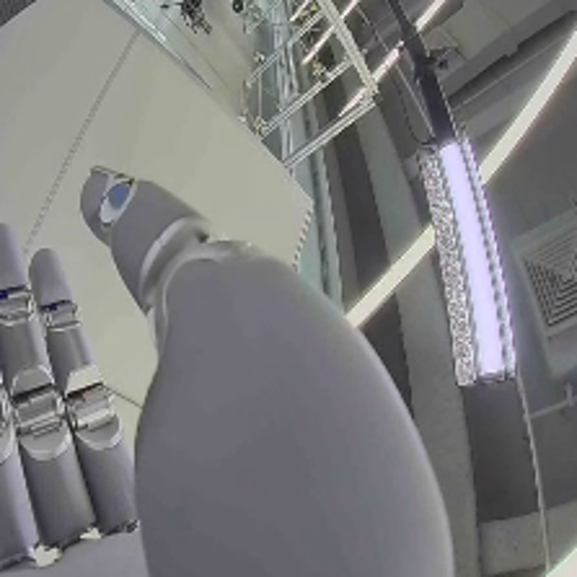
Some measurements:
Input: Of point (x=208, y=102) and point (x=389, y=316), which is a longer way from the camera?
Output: point (x=389, y=316)
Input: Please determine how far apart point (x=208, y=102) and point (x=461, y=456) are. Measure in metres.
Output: 2.17 meters
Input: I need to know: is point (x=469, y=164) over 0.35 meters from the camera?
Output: yep
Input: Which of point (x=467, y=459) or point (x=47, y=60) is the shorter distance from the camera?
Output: point (x=47, y=60)
